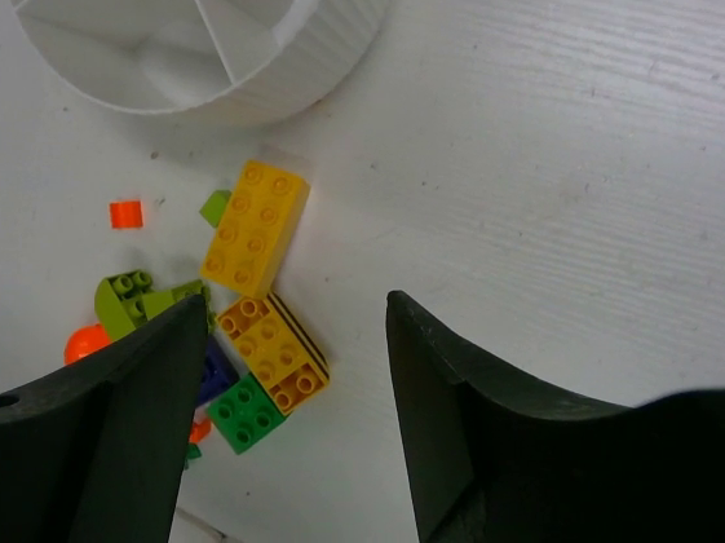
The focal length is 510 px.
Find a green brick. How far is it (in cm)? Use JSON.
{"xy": [243, 414], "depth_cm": 27.2}
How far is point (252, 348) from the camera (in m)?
0.263
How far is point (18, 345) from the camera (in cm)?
34.7
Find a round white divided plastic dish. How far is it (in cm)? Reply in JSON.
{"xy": [229, 25], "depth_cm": 17.8}
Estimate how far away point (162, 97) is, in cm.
25.4
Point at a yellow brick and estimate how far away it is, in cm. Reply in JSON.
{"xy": [266, 203], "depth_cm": 25.1}
